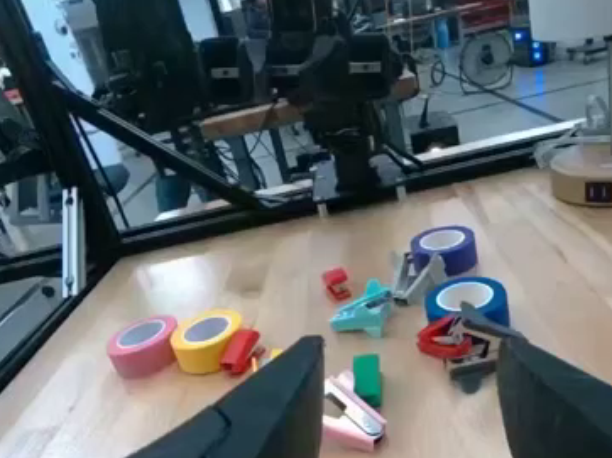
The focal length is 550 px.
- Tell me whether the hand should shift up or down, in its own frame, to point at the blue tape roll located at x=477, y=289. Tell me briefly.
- Move down.
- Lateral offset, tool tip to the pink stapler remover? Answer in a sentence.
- Measured sideways from the fingers, the position of the pink stapler remover is 0.015 m left.
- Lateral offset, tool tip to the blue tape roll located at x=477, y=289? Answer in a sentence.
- Measured sideways from the fingers, the position of the blue tape roll located at x=477, y=289 is 0.072 m right.
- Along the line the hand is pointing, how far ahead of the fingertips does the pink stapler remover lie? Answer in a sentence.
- Looking down the gripper's axis, the fingertips are behind the pink stapler remover by 0.178 m.
